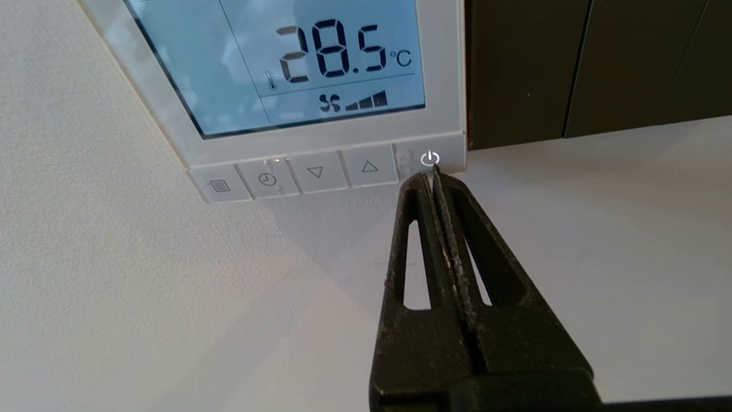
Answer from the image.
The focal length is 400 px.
distance camera the buttons at [317, 173]
Measure in inches. Number only. 4.8
Point [125, 383] further away than point [432, 64]? Write 1 for yes and 0 for no. 1
distance camera point [614, 157]
Measure in inches. Number only. 5.2
Tell me how far into the scene point [0, 36] sits, measured from the camera. Measure in inches. Number only. 4.6
When you look at this picture and think about how far things are from the camera, which would you say is nearer, point [533, 229] or point [690, 335]? point [533, 229]
